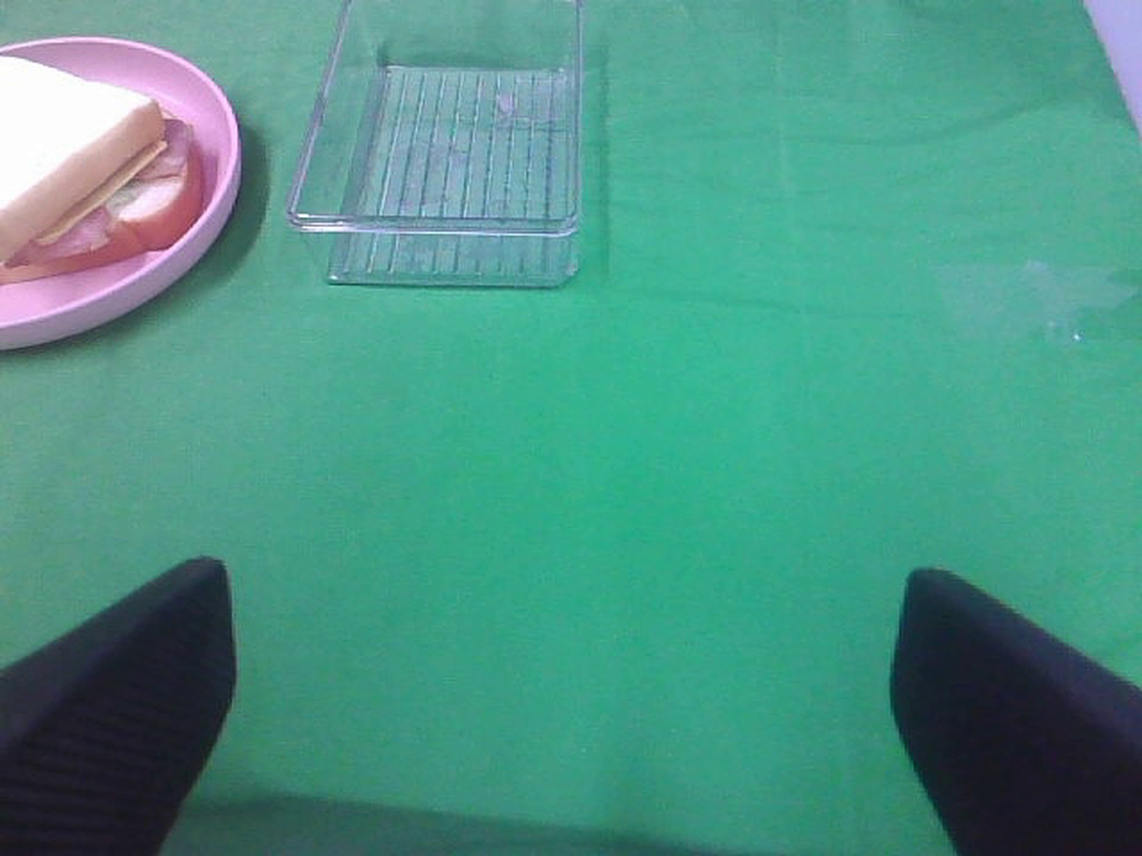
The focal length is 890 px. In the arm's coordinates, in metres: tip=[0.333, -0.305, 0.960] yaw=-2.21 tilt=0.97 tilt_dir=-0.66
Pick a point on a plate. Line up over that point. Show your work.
Plate: at (54, 307)
Spot straight below the gripper: below the picture
Gap right in the picture ~ -0.226 m
Gap up in the picture ~ 0.230 m
Picture right, in the arm's axes = (cos(yaw), sin(yaw)) = (cos(-2.21), sin(-2.21)) = (-0.597, -0.803)
Picture up, in the arm's axes = (-sin(yaw), cos(yaw)) = (0.803, -0.597)
Move = gap right * picture right + gap up * picture up = -0.226 * (-0.597, -0.803) + 0.230 * (0.803, -0.597) = (0.320, 0.044) m
Goal = tip + move = (0.333, -0.305) + (0.320, 0.044) = (0.653, -0.261) m
Length of the move = sqrt(0.320**2 + 0.044**2) = 0.323 m
Lined up to begin with (within 0.02 m)? 0.323 >= 0.02, so no
